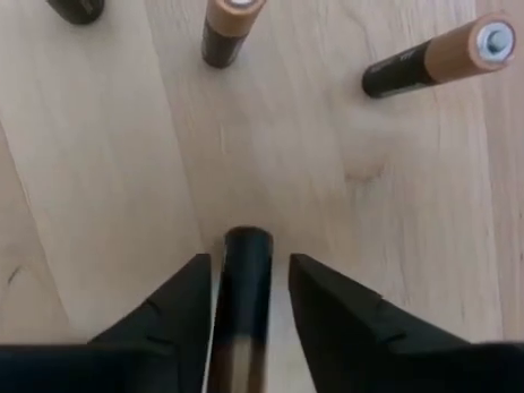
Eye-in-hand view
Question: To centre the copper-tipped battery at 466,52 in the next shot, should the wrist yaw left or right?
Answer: right

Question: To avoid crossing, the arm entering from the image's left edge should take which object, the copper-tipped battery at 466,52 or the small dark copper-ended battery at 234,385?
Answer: the small dark copper-ended battery

